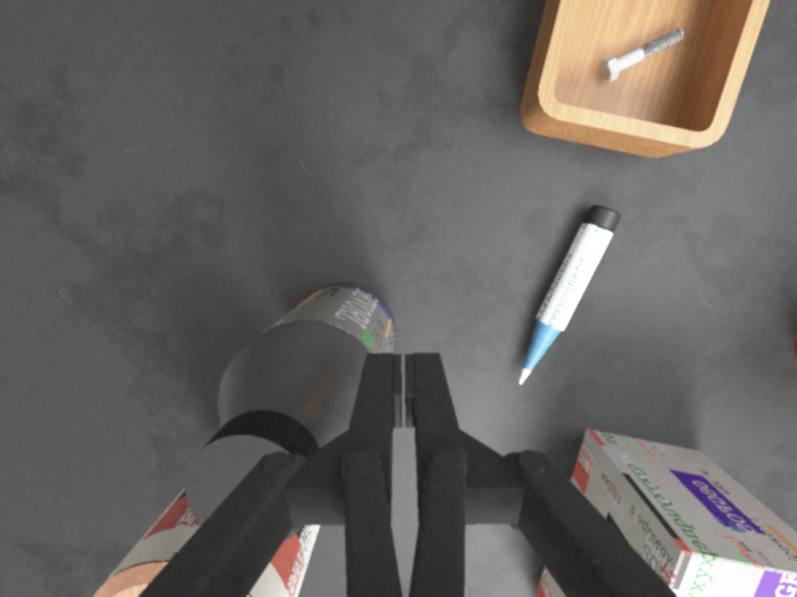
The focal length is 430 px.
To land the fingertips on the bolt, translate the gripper 11.0 centimetres to the right, 7.2 centimetres up and 14.3 centimetres forward.
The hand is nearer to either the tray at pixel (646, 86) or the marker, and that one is the marker.
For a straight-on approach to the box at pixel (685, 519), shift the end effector 11.8 centimetres to the right and 9.6 centimetres down.
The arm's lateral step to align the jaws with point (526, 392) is 7.1 centimetres to the right.
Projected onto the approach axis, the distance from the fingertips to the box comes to 2.3 centimetres.
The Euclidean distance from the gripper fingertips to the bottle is 3.3 centimetres.
